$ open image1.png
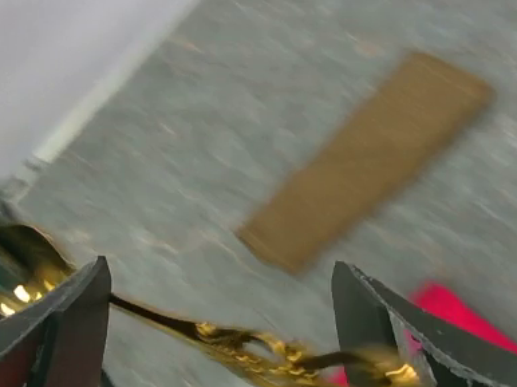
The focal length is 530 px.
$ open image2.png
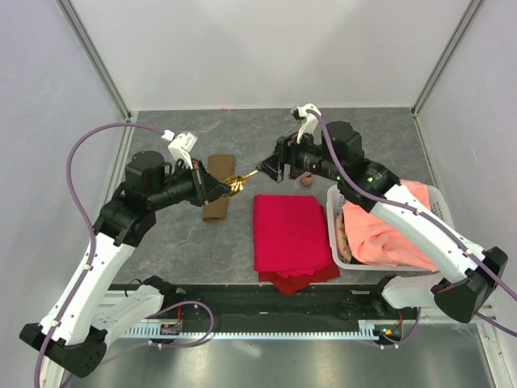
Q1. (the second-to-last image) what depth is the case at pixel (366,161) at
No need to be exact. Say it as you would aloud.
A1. fifty centimetres

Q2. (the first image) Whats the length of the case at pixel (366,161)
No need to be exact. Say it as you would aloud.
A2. twenty-six centimetres

